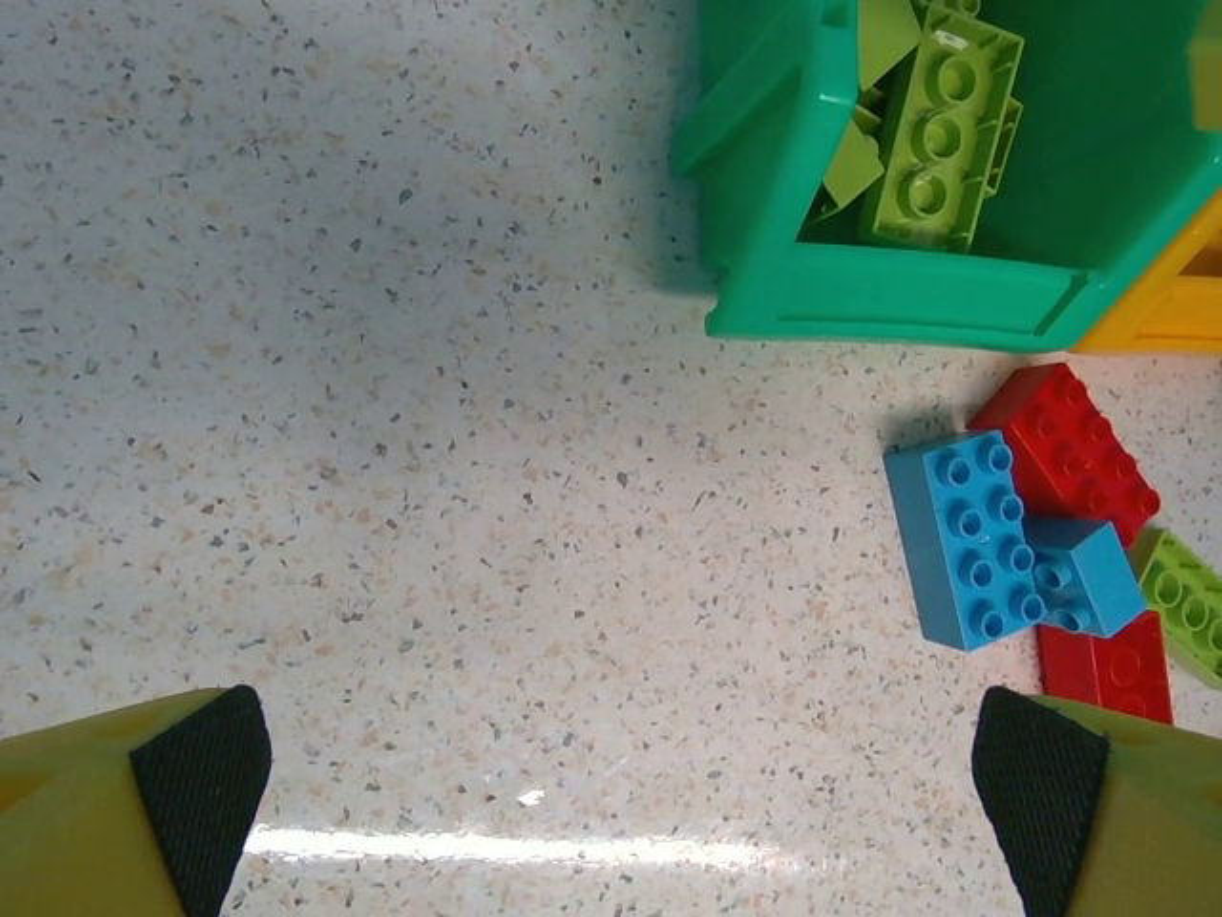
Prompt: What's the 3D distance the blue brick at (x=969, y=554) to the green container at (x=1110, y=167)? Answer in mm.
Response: 116

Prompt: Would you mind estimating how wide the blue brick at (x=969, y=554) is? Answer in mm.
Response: 37

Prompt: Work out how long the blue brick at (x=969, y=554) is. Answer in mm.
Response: 63

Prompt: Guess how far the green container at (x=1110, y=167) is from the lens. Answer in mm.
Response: 202

